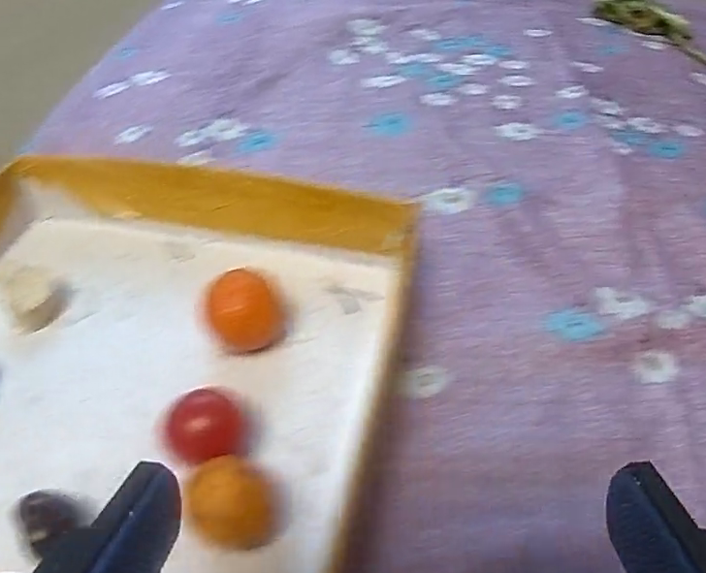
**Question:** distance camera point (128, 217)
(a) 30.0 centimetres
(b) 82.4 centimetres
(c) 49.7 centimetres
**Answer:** (a) 30.0 centimetres

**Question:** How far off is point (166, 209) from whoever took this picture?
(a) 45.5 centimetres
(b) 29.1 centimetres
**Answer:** (b) 29.1 centimetres

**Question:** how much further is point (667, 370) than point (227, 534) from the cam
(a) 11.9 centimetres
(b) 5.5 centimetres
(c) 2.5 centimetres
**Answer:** (b) 5.5 centimetres

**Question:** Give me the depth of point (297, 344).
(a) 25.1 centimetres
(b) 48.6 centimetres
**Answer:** (a) 25.1 centimetres

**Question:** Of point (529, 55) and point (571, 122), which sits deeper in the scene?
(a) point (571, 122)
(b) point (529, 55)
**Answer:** (b) point (529, 55)

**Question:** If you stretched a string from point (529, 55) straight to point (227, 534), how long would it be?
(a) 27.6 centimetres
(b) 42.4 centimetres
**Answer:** (b) 42.4 centimetres

